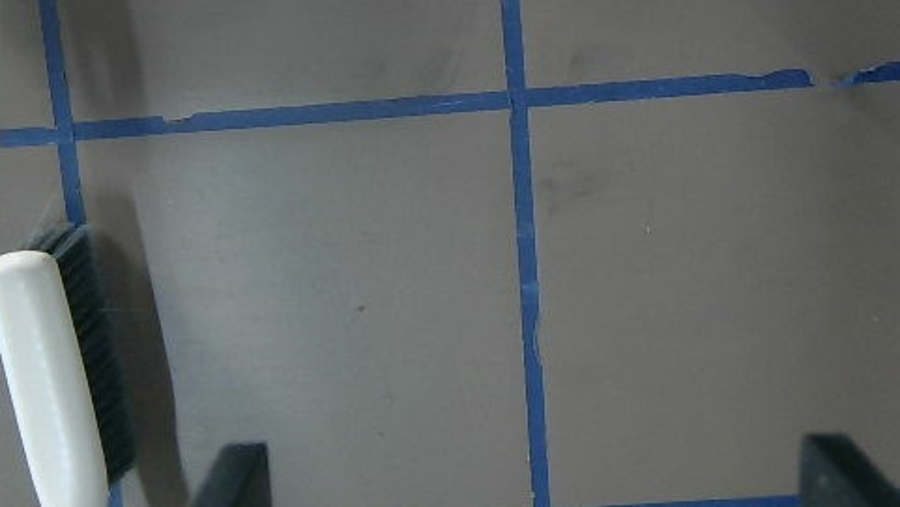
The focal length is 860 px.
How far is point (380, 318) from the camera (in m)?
0.48
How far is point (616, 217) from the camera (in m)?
0.46
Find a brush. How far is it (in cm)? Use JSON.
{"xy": [43, 292], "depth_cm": 42.3}
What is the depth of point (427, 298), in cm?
47.3
